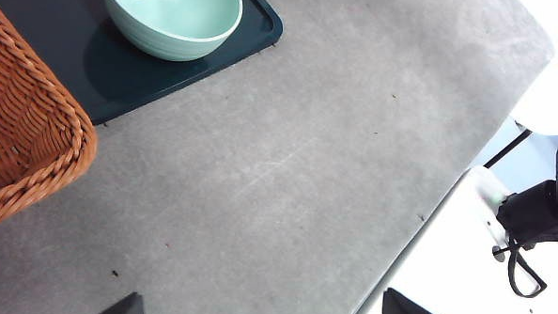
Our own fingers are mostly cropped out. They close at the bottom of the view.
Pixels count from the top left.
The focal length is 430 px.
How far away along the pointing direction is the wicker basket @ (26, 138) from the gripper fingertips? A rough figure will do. 18 cm
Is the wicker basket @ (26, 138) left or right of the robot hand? Left
